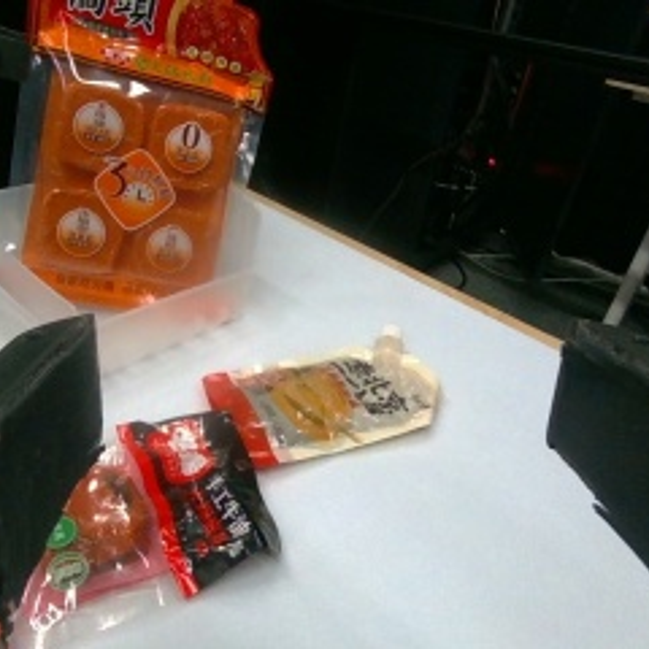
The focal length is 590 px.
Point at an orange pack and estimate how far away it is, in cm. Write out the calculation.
Location: (155, 66)
Endpoints: (39, 149), (253, 156)
Size in pixels = √((253 - 39)² + (156 - 149)²) = 214 px
Real size ≈ 16.4 cm
Depth = focal length × real size / size in pixels = 590 × 16.4 / 214 = 45.2 cm
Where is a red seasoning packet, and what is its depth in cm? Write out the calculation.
Location: (185, 450)
Endpoints: (156, 510), (252, 473)
Size in pixels = √((252 - 156)² + (510 - 473)²) = 103 px
Real size ≈ 5.6 cm
Depth = focal length × real size / size in pixels = 590 × 5.6 / 103 = 32.1 cm
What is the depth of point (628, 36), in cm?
135.7
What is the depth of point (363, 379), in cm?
42.1
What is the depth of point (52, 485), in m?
0.080
